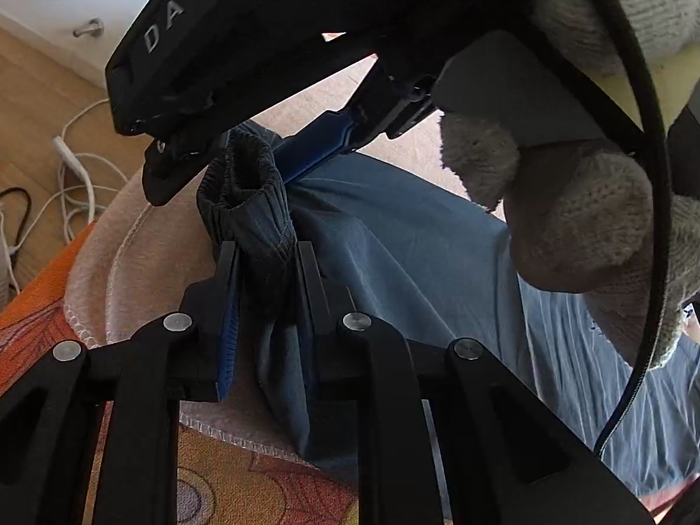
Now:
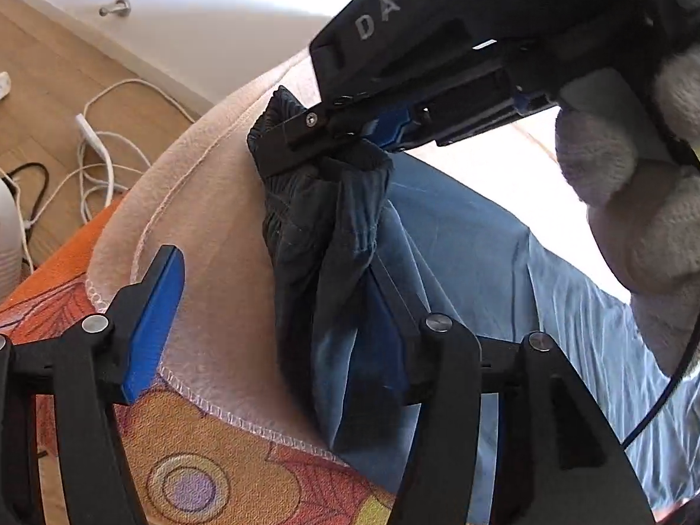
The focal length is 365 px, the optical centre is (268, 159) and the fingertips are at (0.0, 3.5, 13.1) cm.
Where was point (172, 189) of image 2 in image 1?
[143, 211]
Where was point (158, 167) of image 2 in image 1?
[129, 190]
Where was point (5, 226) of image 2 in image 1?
out of view
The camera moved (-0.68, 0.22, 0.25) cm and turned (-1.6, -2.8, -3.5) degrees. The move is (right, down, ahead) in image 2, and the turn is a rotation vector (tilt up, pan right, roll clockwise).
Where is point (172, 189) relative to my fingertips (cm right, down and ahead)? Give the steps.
In image 1: (143, 211)
Lens distortion: too large to triangulate
Depth by eye ≈ 13.9 cm
Right of the camera ≈ -3.8 cm
Down from the camera ≈ 1.2 cm
From the fingertips = (right, down, depth) - fingertips = (-3.8, 1.2, 13.9) - (0.0, 3.5, 13.1) = (-3.8, -2.3, 0.8) cm
Between the fingers? no
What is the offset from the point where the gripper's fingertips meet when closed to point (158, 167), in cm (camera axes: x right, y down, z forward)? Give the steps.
In image 1: (129, 190)
Lens distortion: too large to triangulate
Depth by eye ≈ 14.5 cm
Right of the camera = (x - centre x) * depth / focal length = (158 - 268) * 14.5 / 365 = -4.4 cm
Down from the camera = (y - centre y) * depth / focal length = (167 - 159) * 14.5 / 365 = 0.3 cm
From the fingertips = (right, down, depth) - fingertips = (-4.4, 0.3, 14.5) - (0.0, 3.5, 13.1) = (-4.4, -3.2, 1.4) cm
Between the fingers? no
